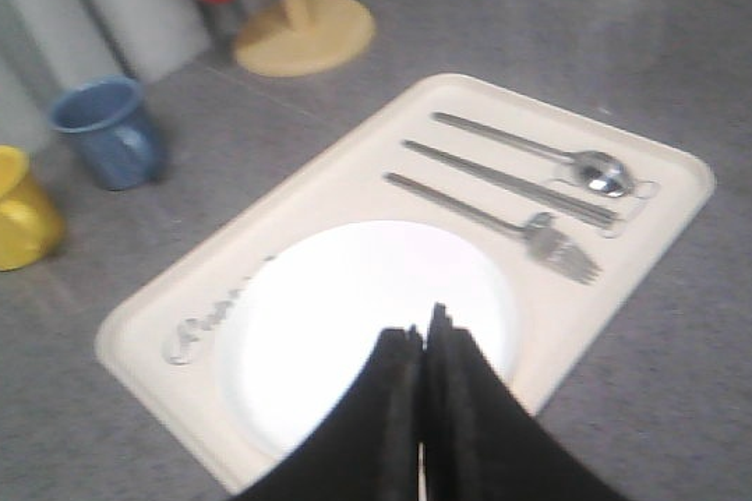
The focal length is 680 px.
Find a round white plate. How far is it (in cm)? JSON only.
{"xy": [359, 323], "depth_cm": 43.6}
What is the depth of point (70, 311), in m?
0.48
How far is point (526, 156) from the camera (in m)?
0.54
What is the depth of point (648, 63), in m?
0.61
